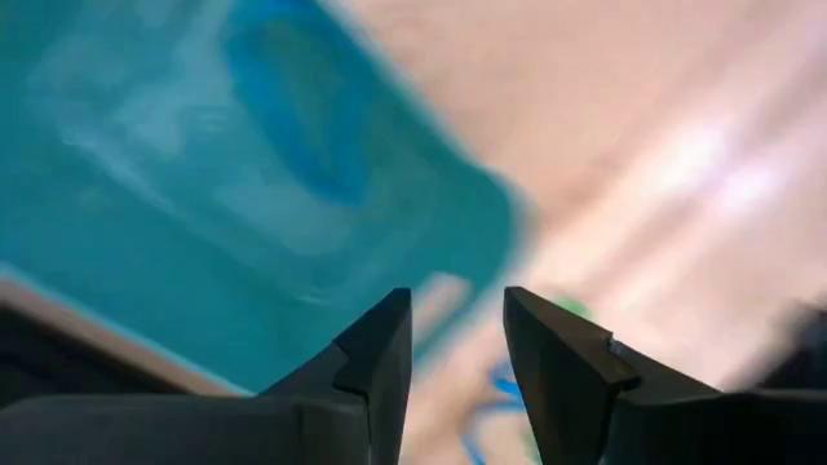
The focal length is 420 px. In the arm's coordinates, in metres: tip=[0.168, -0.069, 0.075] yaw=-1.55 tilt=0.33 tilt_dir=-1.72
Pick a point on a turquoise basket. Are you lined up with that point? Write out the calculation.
Turquoise basket: at (239, 189)
Spot straight below the gripper: (383, 214)
Offset right in the picture ~ -0.055 m
Offset up in the picture ~ 0.015 m
Picture right, in the arm's axes = (cos(yaw), sin(yaw)) = (cos(-1.55), sin(-1.55)) = (0.021, -1.000)
Picture up, in the arm's axes = (-sin(yaw), cos(yaw)) = (1.000, 0.021)
Move = offset right * picture right + offset up * picture up = -0.055 * (0.021, -1.000) + 0.015 * (1.000, 0.021) = (0.014, 0.055) m
New position = tip + move = (0.168, -0.069) + (0.014, 0.055) = (0.182, -0.014) m
Distance to move = sqrt(0.014**2 + 0.055**2) = 0.057 m
Lined up (within 0.02 m)? 0.057 >= 0.02, so no
